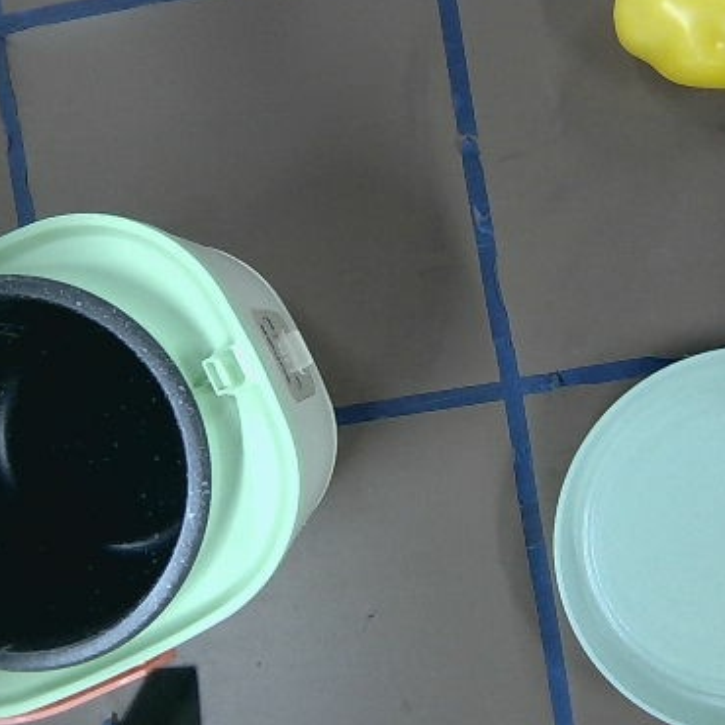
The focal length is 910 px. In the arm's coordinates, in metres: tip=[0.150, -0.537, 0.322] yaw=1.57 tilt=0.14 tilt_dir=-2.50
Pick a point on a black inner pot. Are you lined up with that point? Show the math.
Black inner pot: pixel (18, 467)
Going straight down, the gripper lands at: (480, 468)
Offset right in the picture ≈ -0.216 m
Offset up in the picture ≈ 0.012 m
Picture right, in the arm's axes = (cos(yaw), sin(yaw)) = (cos(1.57), sin(1.57)) = (0.001, 1.000)
Picture up, in the arm's axes = (-sin(yaw), cos(yaw)) = (-1.000, 0.001)
Move = offset right × picture right + offset up × picture up = -0.216 × (0.001, 1.000) + 0.012 × (-1.000, 0.001) = (-0.012, -0.216) m
Target = tip + move = (0.150, -0.537) + (-0.012, -0.216) = (0.138, -0.753) m
Length of the move = √((-0.012)² + (-0.216)²) = 0.216 m
Lined up (within 0.02 m)? 0.216 ≥ 0.02, so no
